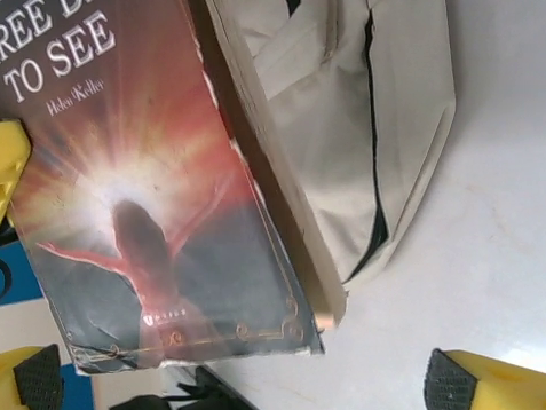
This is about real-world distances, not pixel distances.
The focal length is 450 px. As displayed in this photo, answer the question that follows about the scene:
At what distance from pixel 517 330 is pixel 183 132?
0.201m

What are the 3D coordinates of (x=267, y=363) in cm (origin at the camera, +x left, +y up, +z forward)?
(0.7, -16.9, 47.9)

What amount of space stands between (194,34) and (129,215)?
0.257 feet

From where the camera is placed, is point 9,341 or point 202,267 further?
point 9,341

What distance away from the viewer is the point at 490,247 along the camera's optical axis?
25.0 centimetres

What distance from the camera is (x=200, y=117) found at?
0.155 meters

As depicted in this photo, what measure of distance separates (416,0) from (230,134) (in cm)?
15.1

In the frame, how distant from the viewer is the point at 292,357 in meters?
0.434

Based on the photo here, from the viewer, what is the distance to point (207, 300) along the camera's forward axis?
179 mm

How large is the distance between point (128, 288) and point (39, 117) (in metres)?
0.085

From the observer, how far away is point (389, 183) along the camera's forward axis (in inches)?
10.10

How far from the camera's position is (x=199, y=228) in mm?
170

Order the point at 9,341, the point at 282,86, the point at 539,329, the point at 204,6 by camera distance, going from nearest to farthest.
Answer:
the point at 204,6, the point at 539,329, the point at 282,86, the point at 9,341

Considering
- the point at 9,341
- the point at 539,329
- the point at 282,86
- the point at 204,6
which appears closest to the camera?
the point at 204,6

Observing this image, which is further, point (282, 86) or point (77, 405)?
point (77, 405)

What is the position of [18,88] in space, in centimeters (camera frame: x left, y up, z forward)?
(11.2, 5.1, 18.9)

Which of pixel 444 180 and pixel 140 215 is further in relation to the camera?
pixel 444 180

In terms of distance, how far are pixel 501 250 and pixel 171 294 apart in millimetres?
173

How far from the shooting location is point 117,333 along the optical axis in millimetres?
206

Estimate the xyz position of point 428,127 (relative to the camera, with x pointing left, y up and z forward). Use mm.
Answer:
(-81, 40, 241)

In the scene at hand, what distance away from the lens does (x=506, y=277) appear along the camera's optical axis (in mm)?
244

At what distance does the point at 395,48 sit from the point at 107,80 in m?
0.159

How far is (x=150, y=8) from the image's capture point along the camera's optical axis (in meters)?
0.151
